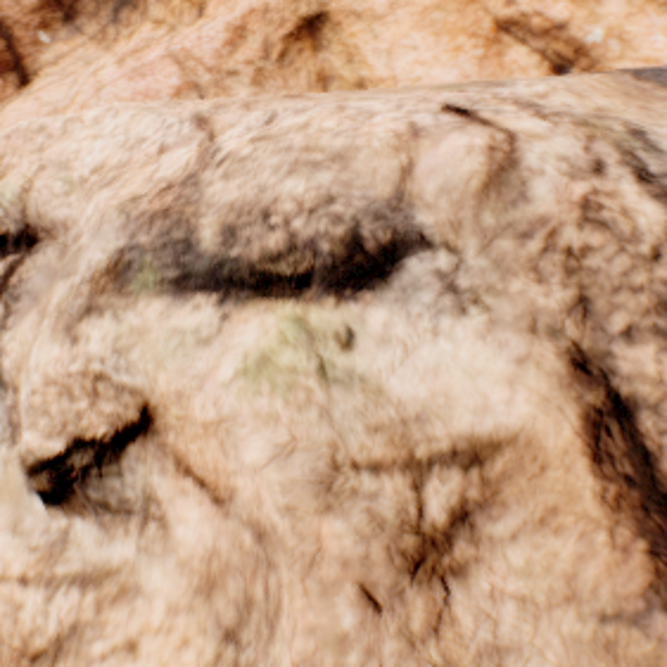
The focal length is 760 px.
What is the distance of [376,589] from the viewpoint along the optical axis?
2458 millimetres

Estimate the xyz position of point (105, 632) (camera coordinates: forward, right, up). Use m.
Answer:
(3.17, -0.89, -1.11)

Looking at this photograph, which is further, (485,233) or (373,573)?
(485,233)

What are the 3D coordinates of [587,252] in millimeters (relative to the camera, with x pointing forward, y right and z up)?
(2544, 816, 283)

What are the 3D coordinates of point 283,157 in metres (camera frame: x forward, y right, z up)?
(2.94, -0.20, 0.71)

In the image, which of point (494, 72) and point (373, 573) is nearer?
point (373, 573)

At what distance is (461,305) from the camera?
8.58 ft

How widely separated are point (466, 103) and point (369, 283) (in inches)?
36.4

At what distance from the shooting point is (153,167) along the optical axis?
358 cm

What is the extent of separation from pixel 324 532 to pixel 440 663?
46cm

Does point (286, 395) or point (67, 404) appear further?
point (67, 404)

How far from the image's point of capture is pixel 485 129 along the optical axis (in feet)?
8.53

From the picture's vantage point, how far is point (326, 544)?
97.4 inches

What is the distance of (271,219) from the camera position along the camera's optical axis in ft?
9.40

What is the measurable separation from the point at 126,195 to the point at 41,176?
967 millimetres

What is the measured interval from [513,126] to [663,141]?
550 mm

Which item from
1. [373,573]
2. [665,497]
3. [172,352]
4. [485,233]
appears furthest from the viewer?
[172,352]

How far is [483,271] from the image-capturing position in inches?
104

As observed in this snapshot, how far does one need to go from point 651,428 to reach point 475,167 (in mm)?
947

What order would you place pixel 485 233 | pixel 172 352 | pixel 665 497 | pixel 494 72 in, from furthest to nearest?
pixel 494 72 > pixel 172 352 > pixel 485 233 > pixel 665 497

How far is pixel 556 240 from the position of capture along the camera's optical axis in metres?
2.60

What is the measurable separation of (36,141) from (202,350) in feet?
7.25

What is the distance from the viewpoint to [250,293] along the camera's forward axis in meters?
2.94
